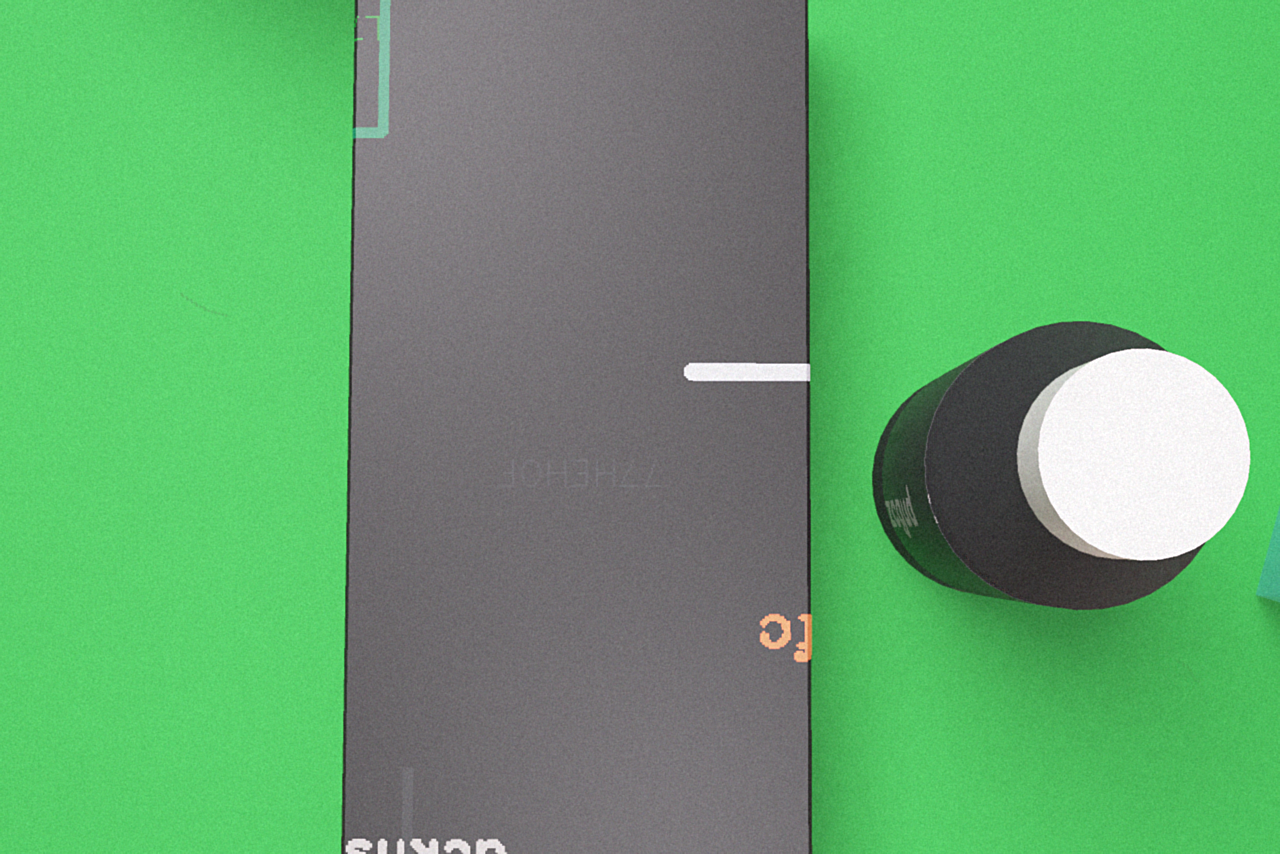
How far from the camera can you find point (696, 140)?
300 millimetres

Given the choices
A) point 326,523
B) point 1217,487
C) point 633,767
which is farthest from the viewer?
point 326,523

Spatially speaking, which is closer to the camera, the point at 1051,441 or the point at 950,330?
the point at 1051,441

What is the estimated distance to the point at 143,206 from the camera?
337 mm

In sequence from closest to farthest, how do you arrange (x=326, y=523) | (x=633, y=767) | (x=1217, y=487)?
(x=1217, y=487)
(x=633, y=767)
(x=326, y=523)

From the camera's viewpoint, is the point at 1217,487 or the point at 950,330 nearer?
the point at 1217,487

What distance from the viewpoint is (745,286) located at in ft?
0.979

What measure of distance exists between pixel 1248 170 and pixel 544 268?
0.503ft

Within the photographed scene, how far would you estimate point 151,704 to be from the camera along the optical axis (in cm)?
33.0

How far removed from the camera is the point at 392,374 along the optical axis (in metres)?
0.297

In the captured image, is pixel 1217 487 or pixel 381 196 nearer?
pixel 1217 487

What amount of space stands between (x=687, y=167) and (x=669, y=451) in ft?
0.176

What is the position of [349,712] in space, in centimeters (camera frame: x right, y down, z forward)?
(-5.3, 5.2, 29.3)

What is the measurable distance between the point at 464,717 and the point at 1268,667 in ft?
0.545

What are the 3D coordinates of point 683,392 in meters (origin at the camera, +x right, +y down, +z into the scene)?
(0.008, -0.006, 0.297)

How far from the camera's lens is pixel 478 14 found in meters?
0.302

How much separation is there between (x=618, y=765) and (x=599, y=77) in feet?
0.421

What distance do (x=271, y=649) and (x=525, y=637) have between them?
67 millimetres

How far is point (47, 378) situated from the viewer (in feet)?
1.098

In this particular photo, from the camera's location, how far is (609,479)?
296 millimetres

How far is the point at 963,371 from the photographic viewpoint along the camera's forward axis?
26.9 cm

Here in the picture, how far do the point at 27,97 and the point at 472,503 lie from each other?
0.449 feet

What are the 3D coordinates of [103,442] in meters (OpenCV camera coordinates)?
(-0.112, 0.003, 0.334)
